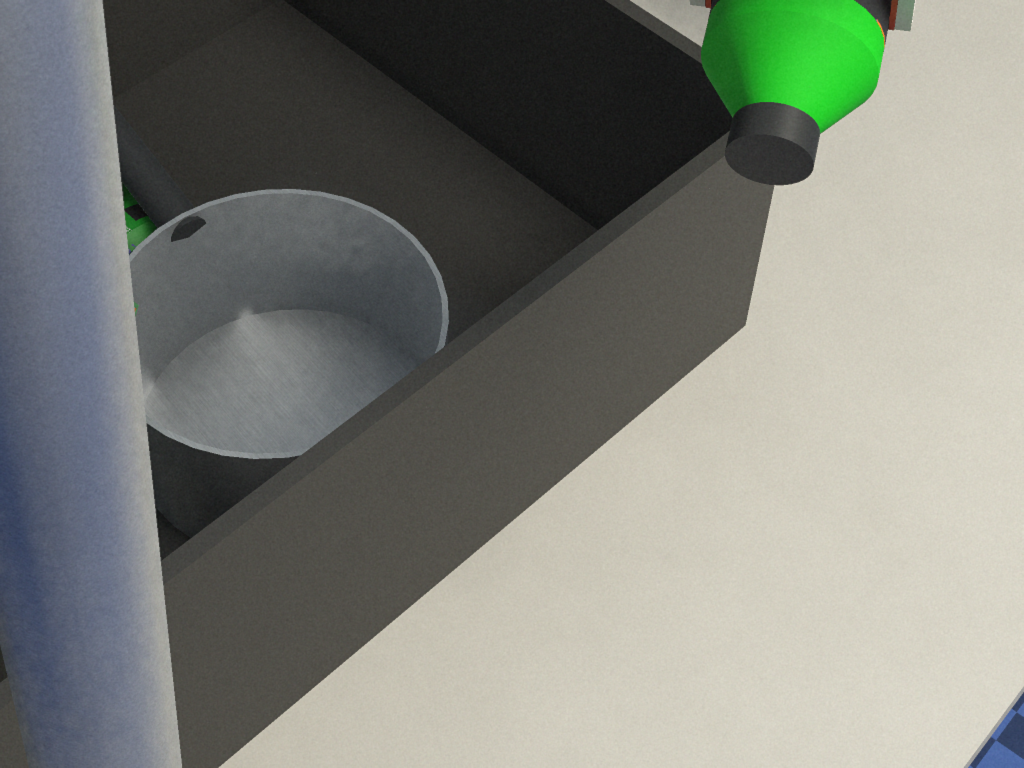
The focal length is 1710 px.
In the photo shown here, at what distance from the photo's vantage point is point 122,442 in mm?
350

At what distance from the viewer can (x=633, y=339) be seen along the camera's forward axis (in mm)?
861

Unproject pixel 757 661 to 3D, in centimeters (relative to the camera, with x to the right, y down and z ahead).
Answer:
(12.0, 13.6, 83.9)

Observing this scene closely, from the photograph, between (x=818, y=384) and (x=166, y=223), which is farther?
(x=818, y=384)

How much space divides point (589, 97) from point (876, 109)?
0.771ft

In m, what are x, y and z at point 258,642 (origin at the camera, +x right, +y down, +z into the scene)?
(-0.112, 0.114, 0.753)

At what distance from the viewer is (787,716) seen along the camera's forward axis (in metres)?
0.822

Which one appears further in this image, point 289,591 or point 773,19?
point 289,591

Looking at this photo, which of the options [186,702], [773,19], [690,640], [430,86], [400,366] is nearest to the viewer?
[773,19]

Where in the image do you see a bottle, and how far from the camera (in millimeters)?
(790,76), 564 millimeters

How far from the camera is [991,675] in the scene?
2.747 ft

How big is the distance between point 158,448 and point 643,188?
12.19 inches

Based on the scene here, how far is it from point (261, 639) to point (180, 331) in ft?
0.764

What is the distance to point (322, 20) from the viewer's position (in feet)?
3.608

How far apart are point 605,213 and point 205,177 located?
0.792 feet

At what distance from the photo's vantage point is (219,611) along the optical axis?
2.327 feet

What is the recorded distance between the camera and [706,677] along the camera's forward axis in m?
0.833

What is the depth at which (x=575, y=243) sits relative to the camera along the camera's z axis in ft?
3.275
